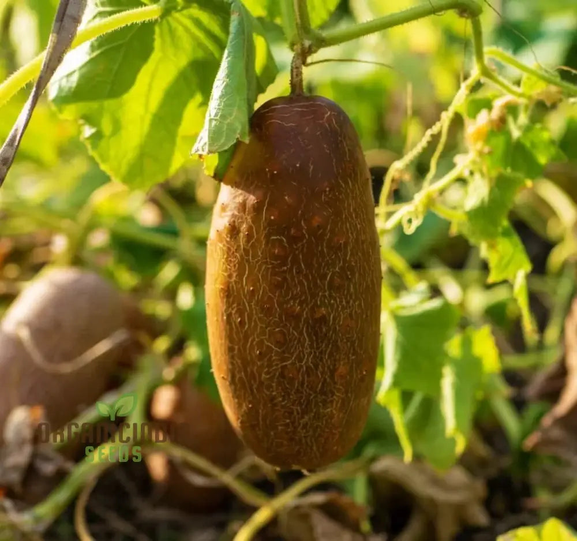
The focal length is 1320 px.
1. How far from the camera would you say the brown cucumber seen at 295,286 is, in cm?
51.5 cm
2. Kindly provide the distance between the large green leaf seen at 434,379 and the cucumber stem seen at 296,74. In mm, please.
187 mm
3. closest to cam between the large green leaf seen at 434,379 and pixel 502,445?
The large green leaf seen at 434,379
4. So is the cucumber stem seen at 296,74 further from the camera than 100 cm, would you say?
No
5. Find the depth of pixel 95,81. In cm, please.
55.2 cm
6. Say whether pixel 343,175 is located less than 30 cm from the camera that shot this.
No
